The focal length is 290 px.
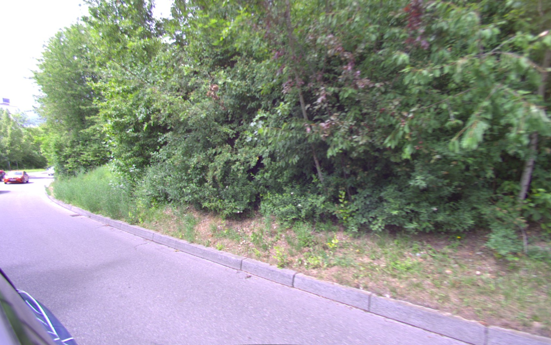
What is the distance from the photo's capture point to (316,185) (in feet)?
15.8

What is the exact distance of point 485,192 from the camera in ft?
11.5

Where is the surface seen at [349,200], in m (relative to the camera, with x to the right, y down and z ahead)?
(1.19, 0.43, 4.33)

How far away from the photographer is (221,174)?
5829 millimetres

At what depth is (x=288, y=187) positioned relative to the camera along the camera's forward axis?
18.1 feet

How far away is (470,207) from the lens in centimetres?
371

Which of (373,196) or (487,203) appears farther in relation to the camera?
(373,196)

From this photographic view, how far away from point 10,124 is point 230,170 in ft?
170

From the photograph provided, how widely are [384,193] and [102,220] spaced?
28.0 feet

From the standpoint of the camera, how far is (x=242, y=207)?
5746 millimetres

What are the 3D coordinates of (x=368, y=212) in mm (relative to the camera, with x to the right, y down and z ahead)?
(1423, 576, 4184)

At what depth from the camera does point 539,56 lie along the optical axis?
2021 mm

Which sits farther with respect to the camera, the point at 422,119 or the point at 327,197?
the point at 327,197

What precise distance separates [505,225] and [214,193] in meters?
4.84

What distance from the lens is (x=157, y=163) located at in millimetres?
9383

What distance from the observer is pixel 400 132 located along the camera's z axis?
357 cm

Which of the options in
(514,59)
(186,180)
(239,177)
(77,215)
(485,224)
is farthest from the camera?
(77,215)

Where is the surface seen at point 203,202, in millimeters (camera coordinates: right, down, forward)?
(-1455, 641, 6107)

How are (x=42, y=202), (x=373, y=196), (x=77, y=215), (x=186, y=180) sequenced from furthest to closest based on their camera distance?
(x=42, y=202) → (x=77, y=215) → (x=186, y=180) → (x=373, y=196)

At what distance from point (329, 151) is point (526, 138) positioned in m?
2.49

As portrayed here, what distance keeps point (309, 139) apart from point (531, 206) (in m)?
2.83

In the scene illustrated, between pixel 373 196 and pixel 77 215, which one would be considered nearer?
pixel 373 196

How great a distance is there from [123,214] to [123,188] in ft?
4.51
